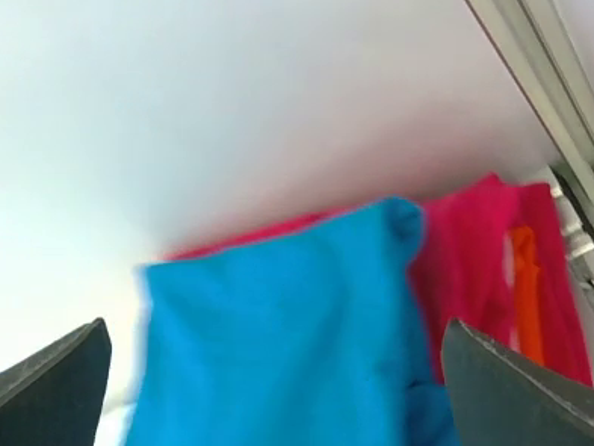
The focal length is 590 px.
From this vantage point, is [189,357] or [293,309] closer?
[293,309]

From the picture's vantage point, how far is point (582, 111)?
318mm

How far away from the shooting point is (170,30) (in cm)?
26.7

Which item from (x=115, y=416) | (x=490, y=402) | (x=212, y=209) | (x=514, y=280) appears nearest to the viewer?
(x=490, y=402)

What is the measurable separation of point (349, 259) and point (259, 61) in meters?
0.105

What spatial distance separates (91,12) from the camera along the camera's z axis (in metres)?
0.252

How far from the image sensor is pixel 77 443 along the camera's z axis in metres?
0.124

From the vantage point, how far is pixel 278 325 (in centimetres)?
30.4

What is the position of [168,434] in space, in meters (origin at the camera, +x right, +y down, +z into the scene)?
(-0.073, 0.120, 0.326)

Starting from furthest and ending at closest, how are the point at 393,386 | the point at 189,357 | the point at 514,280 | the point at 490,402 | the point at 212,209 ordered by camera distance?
the point at 212,209 → the point at 189,357 → the point at 514,280 → the point at 393,386 → the point at 490,402

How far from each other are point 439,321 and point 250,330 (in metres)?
0.100

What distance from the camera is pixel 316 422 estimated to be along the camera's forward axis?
0.269 m

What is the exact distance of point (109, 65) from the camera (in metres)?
0.274

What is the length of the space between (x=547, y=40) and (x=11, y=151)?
0.873ft

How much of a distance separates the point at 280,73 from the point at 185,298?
0.144 meters

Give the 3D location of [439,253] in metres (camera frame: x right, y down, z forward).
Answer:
(0.070, 0.015, 0.292)

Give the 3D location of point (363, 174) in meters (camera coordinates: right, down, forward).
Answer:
(0.041, -0.030, 0.373)

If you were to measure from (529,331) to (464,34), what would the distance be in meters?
0.151

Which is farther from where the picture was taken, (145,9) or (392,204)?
(392,204)

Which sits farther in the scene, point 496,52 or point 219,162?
point 219,162

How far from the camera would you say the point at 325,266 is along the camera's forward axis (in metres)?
0.295

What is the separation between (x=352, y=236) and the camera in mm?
292

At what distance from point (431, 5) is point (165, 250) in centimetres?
22.2
